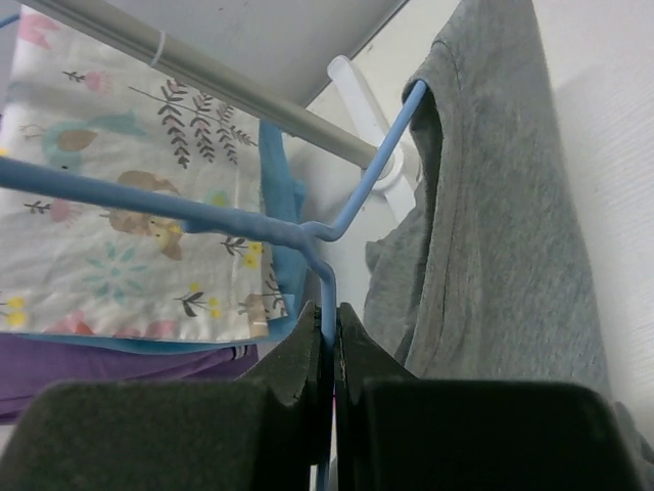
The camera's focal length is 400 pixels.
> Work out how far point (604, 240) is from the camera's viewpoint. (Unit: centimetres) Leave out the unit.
28.0
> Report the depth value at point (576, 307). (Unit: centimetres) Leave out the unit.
25.4
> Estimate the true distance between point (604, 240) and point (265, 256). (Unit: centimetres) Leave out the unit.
26.3
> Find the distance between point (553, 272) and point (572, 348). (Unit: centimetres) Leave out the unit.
5.0
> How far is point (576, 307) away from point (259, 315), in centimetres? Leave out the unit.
22.4
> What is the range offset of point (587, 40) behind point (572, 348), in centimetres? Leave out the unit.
6.6
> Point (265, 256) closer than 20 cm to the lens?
nope
